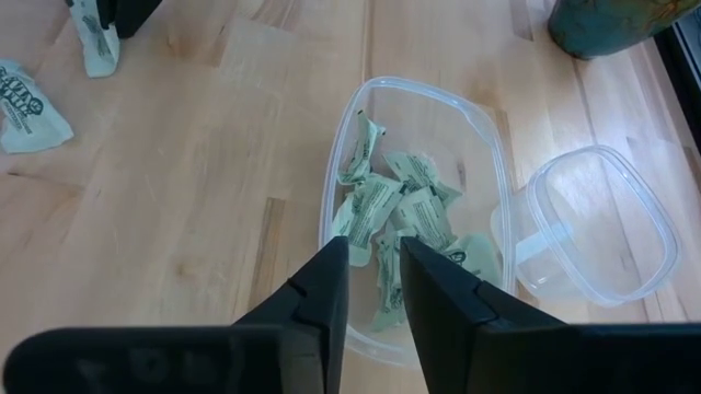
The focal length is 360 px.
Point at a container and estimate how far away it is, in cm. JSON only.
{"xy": [597, 240], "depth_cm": 26.4}
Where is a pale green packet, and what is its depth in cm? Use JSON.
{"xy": [370, 130], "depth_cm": 20.6}
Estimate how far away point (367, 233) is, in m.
0.202
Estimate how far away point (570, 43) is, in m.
0.337
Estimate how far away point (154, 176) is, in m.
0.187
